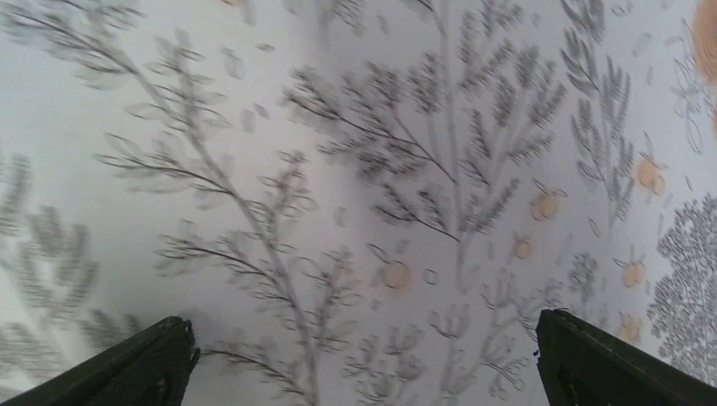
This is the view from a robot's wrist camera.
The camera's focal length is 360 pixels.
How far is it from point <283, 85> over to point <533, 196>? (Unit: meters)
0.099
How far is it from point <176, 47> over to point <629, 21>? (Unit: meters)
0.168
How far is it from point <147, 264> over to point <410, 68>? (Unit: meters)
0.092
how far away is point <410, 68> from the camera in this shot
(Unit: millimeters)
112
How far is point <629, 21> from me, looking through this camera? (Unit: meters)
0.145
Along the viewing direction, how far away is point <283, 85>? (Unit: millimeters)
98
